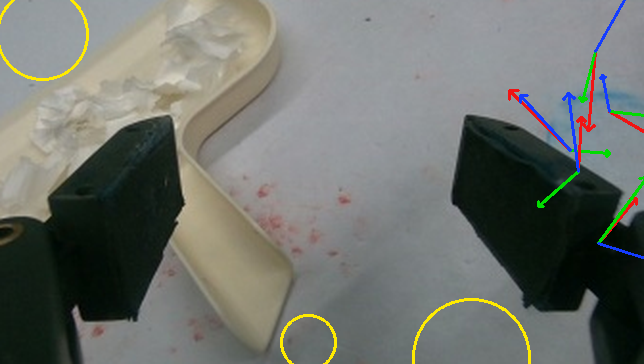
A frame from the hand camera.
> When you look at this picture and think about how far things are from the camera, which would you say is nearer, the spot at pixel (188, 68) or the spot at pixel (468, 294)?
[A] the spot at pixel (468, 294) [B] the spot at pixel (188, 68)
[A] the spot at pixel (468, 294)
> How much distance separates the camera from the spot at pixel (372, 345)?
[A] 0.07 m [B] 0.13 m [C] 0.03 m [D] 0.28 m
[B] 0.13 m
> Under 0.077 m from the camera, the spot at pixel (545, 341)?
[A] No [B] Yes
[A] No
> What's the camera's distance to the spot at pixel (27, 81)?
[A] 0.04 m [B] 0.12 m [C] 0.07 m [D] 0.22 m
[D] 0.22 m
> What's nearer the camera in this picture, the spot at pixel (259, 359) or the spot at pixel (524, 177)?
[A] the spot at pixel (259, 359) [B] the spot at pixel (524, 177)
[B] the spot at pixel (524, 177)
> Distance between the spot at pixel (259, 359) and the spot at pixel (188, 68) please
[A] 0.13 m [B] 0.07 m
[A] 0.13 m
